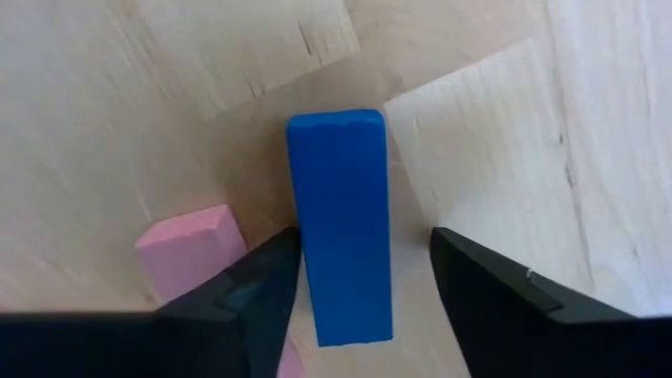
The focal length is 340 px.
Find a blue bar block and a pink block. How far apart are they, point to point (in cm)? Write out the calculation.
Blue bar block: pixel (338, 219), depth ≈ 8.6 cm
Pink block: pixel (189, 252), depth ≈ 9.2 cm
Offset in the image plane ≈ 4.1 cm
Depth offset = 9.2 - 8.6 = 0.6 cm
Distance = sqrt(offset in the image plane^2 + depth offset^2) = sqrt(4.1^2 + 0.6^2) = 4.1 cm
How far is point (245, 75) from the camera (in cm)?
8.2
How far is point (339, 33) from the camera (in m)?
0.079
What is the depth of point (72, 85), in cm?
8.0
